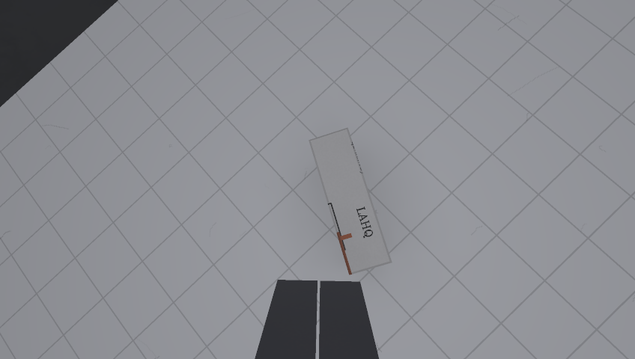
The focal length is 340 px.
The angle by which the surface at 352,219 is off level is 0°.
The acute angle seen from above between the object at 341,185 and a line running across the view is 74°.
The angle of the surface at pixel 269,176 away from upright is 90°.
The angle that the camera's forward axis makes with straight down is 12°.
